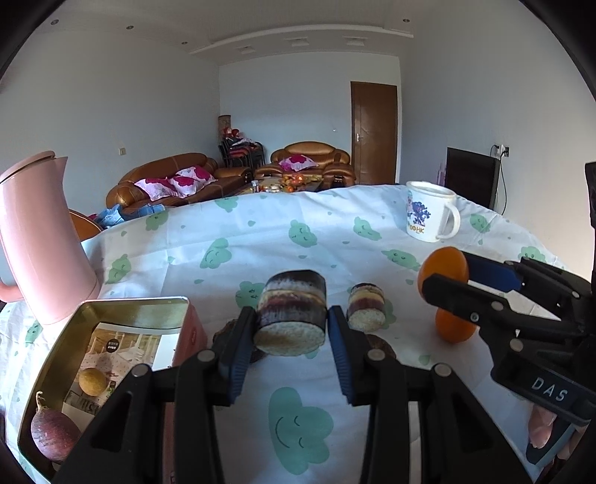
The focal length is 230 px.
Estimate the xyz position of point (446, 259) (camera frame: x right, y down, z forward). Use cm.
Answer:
(9.8, 0.3, 11.9)

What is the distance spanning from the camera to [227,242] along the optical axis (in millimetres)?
358

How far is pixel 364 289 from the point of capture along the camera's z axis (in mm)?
209

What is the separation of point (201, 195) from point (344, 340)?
102.52 inches

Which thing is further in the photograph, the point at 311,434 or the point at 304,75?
the point at 304,75

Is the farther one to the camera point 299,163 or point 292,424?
point 299,163

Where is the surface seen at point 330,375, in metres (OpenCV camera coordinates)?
(0.032, 0.098, 0.163)

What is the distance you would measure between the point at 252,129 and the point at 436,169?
3375mm

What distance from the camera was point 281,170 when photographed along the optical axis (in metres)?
3.235

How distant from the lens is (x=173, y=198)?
2.001m

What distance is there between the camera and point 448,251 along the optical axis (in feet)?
0.402

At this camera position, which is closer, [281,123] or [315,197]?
[315,197]

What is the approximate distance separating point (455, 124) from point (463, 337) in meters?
2.527

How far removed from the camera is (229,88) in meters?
3.595

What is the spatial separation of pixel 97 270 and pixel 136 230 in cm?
10.5

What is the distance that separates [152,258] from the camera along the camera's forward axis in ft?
1.037

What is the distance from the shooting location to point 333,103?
11.400 feet
